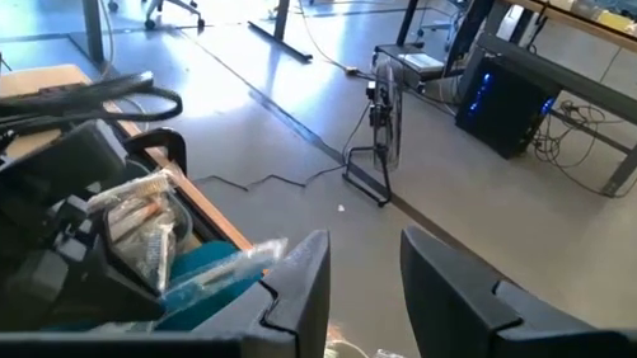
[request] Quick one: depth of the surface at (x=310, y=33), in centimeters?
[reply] 353.6 cm
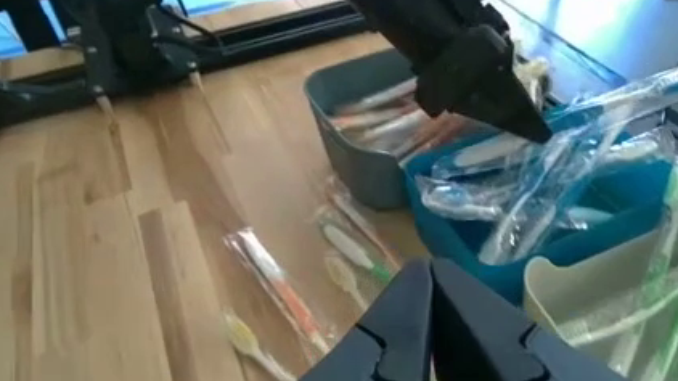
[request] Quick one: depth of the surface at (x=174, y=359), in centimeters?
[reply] 37.2 cm
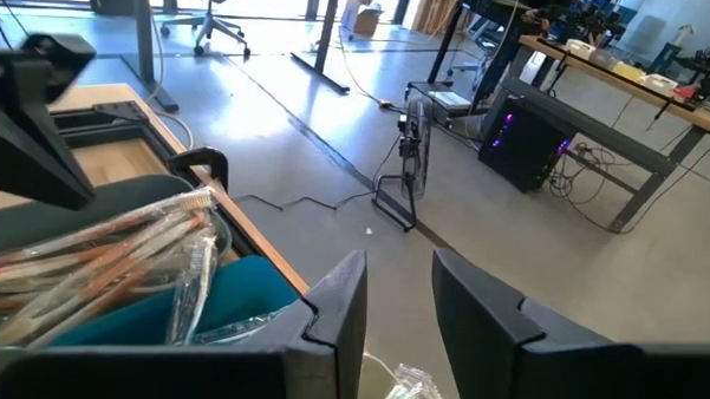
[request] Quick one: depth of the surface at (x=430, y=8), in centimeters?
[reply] 507.2 cm
